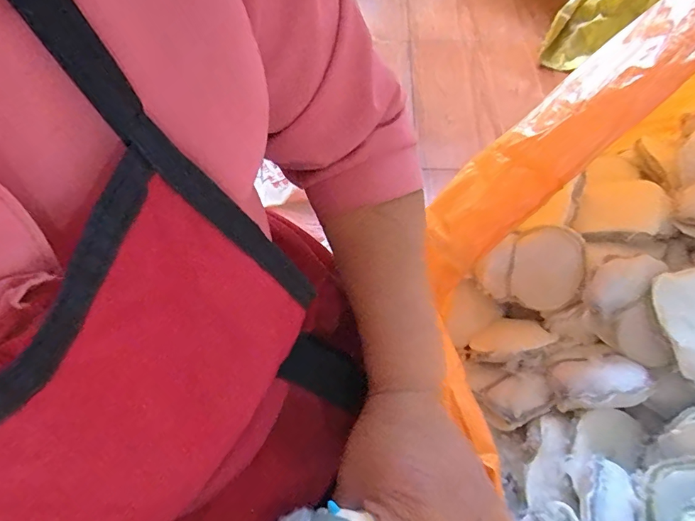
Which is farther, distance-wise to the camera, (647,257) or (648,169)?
(648,169)

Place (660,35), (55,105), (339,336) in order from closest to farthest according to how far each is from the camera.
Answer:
(55,105) → (339,336) → (660,35)

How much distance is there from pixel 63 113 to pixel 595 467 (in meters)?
0.667

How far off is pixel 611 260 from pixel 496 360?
0.740 ft

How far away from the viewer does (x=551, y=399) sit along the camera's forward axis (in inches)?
26.11

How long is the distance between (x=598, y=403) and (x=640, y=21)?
51.6 cm

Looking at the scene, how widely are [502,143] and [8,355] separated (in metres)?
0.604

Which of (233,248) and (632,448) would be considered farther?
(632,448)

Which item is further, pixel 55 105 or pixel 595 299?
pixel 595 299

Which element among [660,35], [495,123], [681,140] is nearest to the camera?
[660,35]

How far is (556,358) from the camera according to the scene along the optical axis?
703 mm

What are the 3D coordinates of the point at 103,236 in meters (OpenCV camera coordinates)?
(-0.079, -0.008, 0.140)

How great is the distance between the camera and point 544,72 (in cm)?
134.8

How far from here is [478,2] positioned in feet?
5.335

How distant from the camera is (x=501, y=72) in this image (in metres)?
1.391

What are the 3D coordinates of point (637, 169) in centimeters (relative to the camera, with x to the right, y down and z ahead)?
(54.0, -16.7, 86.3)

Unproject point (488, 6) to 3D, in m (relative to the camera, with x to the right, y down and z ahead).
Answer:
(0.485, -0.875, 1.591)

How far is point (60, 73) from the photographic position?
0.426ft

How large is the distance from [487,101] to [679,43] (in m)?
0.705

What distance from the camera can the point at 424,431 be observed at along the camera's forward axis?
0.274 meters

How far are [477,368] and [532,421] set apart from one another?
11.4 centimetres

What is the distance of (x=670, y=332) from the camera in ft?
2.029

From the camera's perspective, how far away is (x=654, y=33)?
58.7 centimetres
